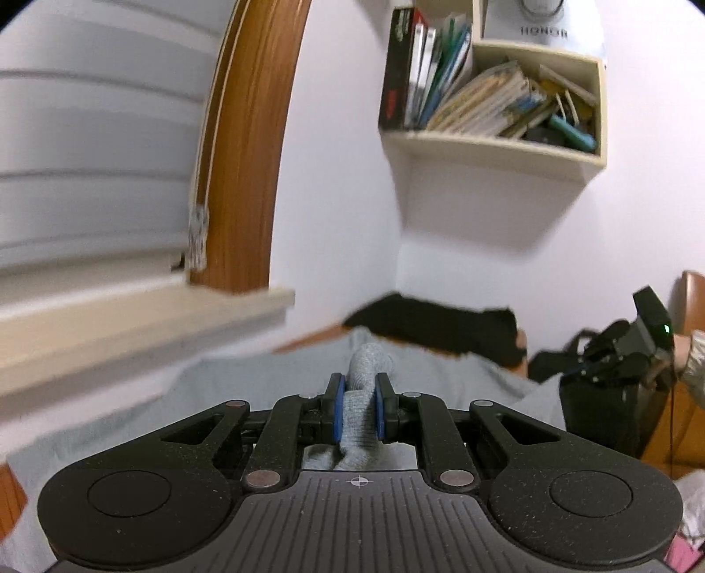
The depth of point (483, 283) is 0.94 m.
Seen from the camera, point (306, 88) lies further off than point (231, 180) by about 0.07 m.
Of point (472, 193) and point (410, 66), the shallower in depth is point (410, 66).
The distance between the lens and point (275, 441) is 0.07 m.
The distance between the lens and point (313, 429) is 0.09 m.
